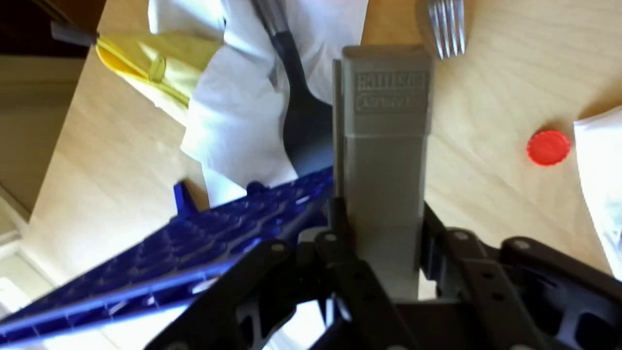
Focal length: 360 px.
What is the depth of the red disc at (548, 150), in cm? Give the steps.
True span: about 3.0 cm
Endpoints: (548, 131), (548, 166)
Span in the image = 166 - 131 = 35 px
Distance from the camera = focal length * true span / span in the image = 360 * 3.0 / 35 = 30.9 cm
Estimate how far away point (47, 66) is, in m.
1.057
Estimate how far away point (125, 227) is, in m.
0.522
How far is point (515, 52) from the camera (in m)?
0.301
